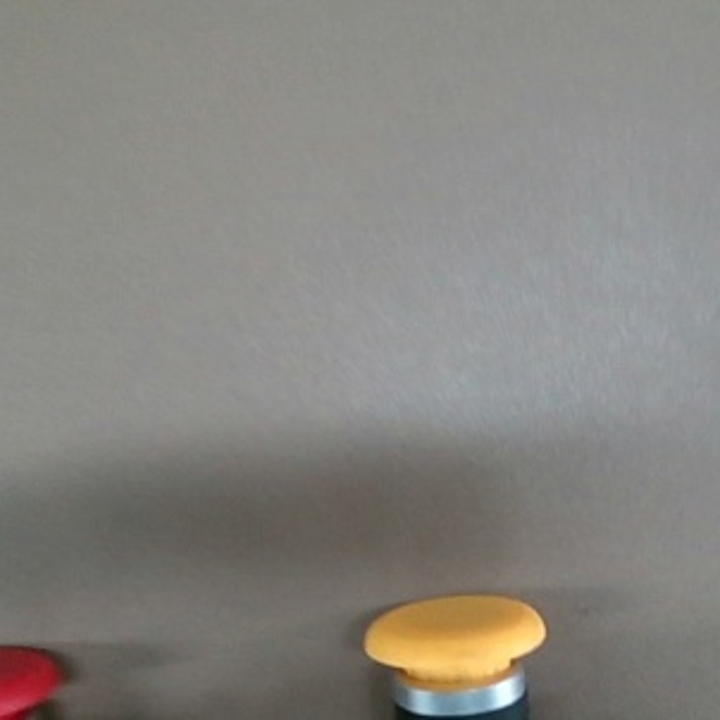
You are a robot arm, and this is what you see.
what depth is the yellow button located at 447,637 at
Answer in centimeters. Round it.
20 centimeters

